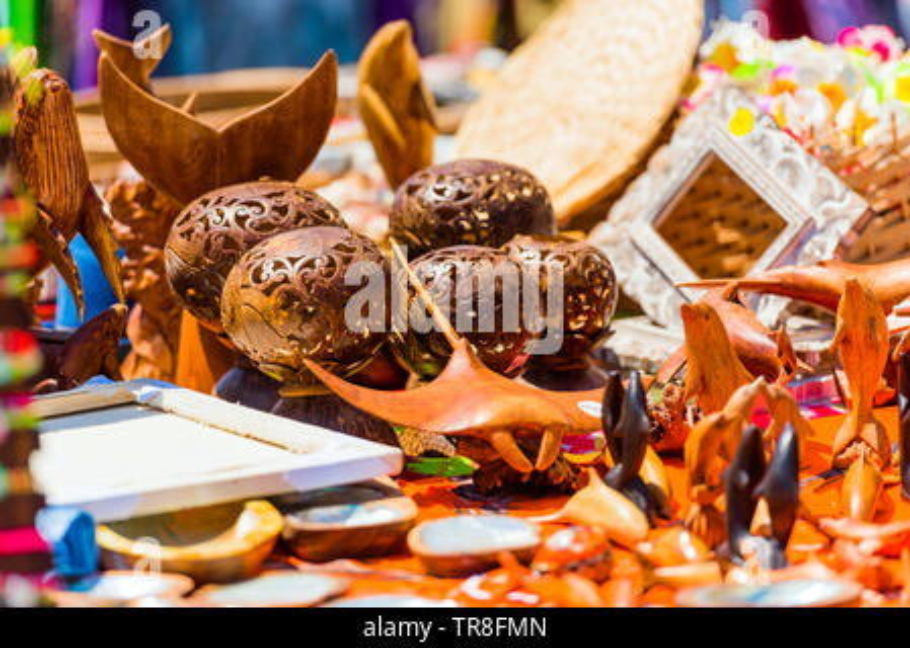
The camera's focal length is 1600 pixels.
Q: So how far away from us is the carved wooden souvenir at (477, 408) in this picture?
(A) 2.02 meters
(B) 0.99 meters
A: B
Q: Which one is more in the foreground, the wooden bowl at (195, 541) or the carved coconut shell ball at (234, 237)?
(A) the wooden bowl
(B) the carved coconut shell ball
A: A
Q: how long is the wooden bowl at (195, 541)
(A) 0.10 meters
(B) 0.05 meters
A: A
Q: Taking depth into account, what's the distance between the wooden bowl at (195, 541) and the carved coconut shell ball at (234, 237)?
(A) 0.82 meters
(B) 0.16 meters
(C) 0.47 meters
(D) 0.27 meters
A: D
